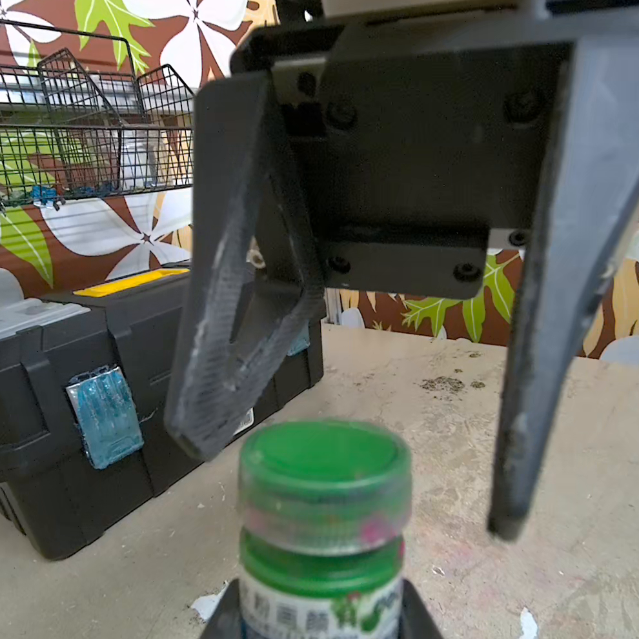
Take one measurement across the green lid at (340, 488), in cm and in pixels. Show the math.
True size ≈ 3.0 cm
Edge pixels: (239, 488), (410, 488)
Size in pixels = 410 - 239 = 171 px
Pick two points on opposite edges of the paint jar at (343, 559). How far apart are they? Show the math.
True size ≈ 2.8 cm
Edge pixels: (241, 557), (402, 561)
Size in pixels = sqrt((402 - 241)^2 + (561 - 557)^2) = 161 px
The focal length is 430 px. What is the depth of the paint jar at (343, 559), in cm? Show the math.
Depth = focal length * true size / size in pixels = 430 * 2.8 / 161 = 7.5 cm
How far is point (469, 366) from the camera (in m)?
0.63
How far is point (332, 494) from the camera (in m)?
0.07
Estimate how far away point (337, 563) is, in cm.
7.0
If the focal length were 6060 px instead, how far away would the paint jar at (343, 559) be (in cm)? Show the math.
Depth = focal length * true size / size in pixels = 6060 * 2.8 / 161 = 105.4 cm
